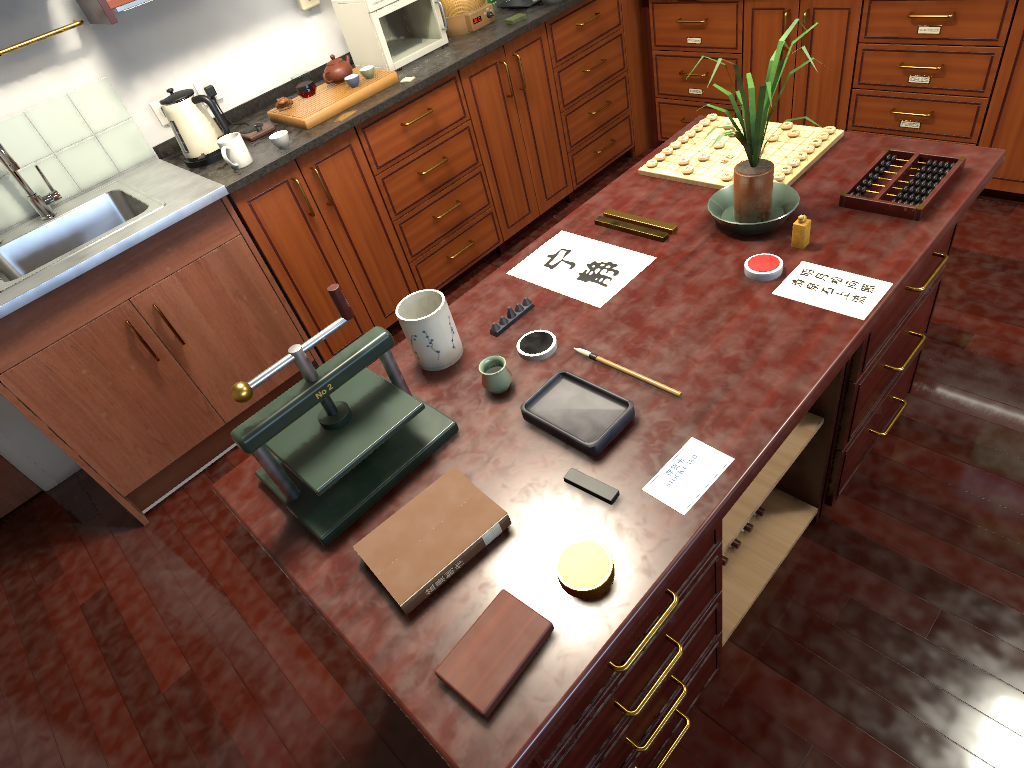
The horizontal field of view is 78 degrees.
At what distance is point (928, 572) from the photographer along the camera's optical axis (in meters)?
1.55

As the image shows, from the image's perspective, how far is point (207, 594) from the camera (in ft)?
6.57

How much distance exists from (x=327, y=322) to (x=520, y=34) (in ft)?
4.73

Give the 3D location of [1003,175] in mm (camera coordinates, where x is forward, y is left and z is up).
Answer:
(2422, -1889, 801)

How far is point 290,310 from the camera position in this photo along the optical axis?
237.9 centimetres

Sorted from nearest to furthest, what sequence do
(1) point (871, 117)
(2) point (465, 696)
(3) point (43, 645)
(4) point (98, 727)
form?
(2) point (465, 696)
(4) point (98, 727)
(3) point (43, 645)
(1) point (871, 117)

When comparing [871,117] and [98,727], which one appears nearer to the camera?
[98,727]

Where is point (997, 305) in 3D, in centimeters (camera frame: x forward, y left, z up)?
(212.9, -164.0, 26.5)

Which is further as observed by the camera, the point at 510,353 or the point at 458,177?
the point at 458,177

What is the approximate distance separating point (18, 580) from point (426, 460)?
6.686ft

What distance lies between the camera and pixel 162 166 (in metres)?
2.30

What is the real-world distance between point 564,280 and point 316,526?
738mm

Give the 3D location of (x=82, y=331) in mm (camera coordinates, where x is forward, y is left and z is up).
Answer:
(1919, 1308, 160)

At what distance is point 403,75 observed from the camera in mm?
2487

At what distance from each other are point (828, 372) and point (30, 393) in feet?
7.00

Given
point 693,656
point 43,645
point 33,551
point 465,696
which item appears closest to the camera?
point 465,696

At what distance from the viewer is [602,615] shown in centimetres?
82.8

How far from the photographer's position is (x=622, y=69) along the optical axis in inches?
124.73

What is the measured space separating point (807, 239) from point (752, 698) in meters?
1.03

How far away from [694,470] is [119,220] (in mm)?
2264

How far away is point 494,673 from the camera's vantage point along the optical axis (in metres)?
0.79

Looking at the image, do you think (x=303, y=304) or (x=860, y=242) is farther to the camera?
(x=303, y=304)

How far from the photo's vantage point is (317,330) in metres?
2.49
